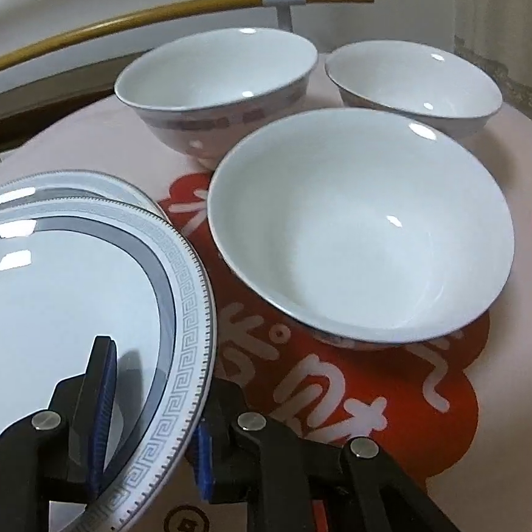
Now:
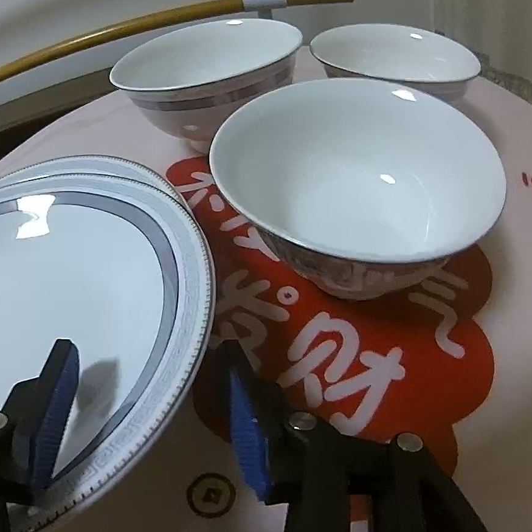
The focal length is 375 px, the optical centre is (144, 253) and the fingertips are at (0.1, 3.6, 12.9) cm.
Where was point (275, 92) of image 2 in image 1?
[284, 121]
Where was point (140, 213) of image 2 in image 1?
[136, 241]
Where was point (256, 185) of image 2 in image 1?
[259, 219]
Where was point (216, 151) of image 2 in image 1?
[219, 182]
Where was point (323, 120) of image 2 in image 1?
[334, 154]
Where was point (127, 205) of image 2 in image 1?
[124, 233]
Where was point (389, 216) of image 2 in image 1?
[392, 265]
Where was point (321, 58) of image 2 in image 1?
[336, 81]
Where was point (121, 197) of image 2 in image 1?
[118, 224]
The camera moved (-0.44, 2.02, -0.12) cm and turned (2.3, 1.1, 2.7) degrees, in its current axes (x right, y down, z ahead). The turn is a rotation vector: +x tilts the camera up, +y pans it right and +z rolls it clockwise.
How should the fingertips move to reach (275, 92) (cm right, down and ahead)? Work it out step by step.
Same point in image 1: (284, 121)
Lens distortion: too large to triangulate
Depth ~ 15.6 cm
Right of the camera ~ 6.1 cm
Down from the camera ~ -7.5 cm
Offset = (right, down, depth) - fingertips = (6.1, -7.5, 15.6) - (0.1, 3.6, 12.9) = (6.0, -11.1, 2.7) cm
Between the fingers? no
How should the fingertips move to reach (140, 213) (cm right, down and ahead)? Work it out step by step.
Same point in image 1: (136, 241)
Lens distortion: small
Without the rotation = (136, 241) rotated by (-2.3, -1.1, -2.7) degrees = (129, 257)
Disparity in y = 257 - 213 = 44 px
Pixels from centre = 257 - 253 = 4 px
Depth = (focal length * move down - pixels from centre * move ahead) / disparity = (375 * 2.02 - 4 * (-0.12)) / 44 = (757.5 - (-0.48)) / 44 = 757.98 / 44 = 17.2 cm
Right of the camera = (x - centre x) * depth / focal length = (140 - 144) * 17.2 / 375 = -0.2 cm
Down from the camera = (y - centre y) * depth / focal length = (213 - 253) * 17.2 / 375 = -1.8 cm
Offset = (right, down, depth) - fingertips = (-0.2, -1.8, 17.2) - (0.1, 3.6, 12.9) = (-0.3, -5.4, 4.3) cm
Between the fingers? no
